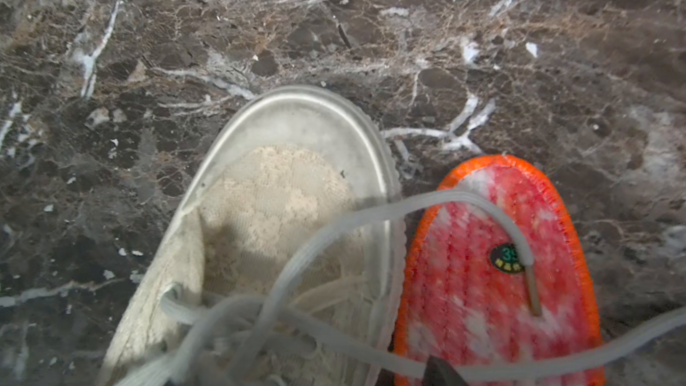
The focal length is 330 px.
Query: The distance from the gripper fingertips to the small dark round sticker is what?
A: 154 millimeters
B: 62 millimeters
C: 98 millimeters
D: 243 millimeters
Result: C
